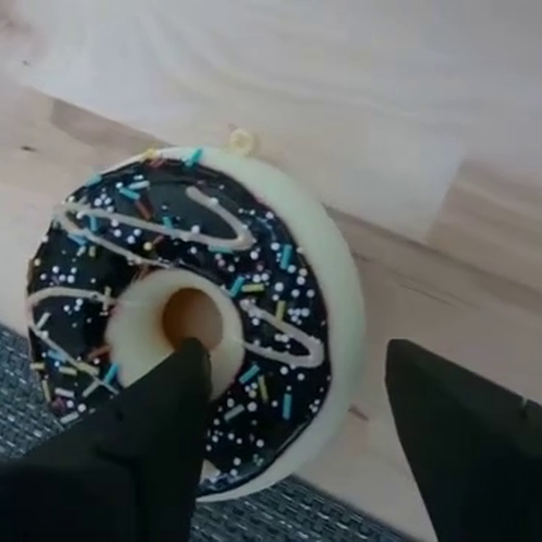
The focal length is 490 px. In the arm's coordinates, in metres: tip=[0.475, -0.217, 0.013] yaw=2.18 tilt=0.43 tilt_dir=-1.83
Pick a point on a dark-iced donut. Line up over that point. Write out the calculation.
Dark-iced donut: at (270, 306)
Going straight down, the gripper lands at: (303, 357)
Gap right in the picture ≈ -0.005 m
Gap up in the picture ≈ 0.012 m
Picture right, in the arm's axes = (cos(yaw), sin(yaw)) = (cos(2.18), sin(2.18)) = (-0.572, 0.820)
Picture up, in the arm's axes = (-sin(yaw), cos(yaw)) = (-0.820, -0.572)
Move = gap right · picture right + gap up · picture up = -0.005 · (-0.572, 0.820) + 0.012 · (-0.820, -0.572) = (-0.007, -0.011) m
Goal = tip + move = (0.475, -0.217) + (-0.007, -0.011) = (0.468, -0.228) m
Length of the move = √((-0.007)² + (-0.011)²) = 0.013 m
Lined up before the move (within 0.02 m)? 0.013 < 0.02, so yes
